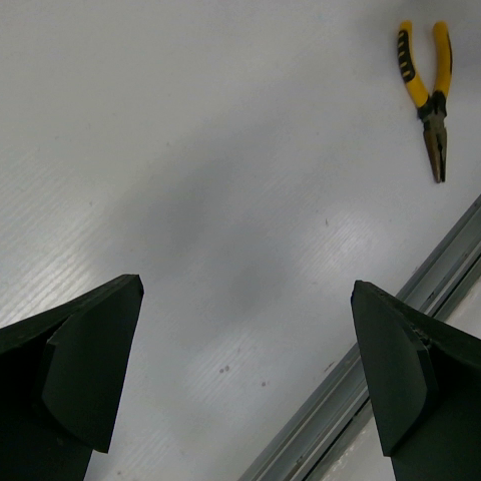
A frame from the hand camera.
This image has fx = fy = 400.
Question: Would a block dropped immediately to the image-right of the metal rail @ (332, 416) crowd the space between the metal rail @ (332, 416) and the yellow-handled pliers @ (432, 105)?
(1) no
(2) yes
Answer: 2

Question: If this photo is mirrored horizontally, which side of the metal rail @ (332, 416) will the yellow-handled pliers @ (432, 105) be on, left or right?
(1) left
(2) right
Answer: 1

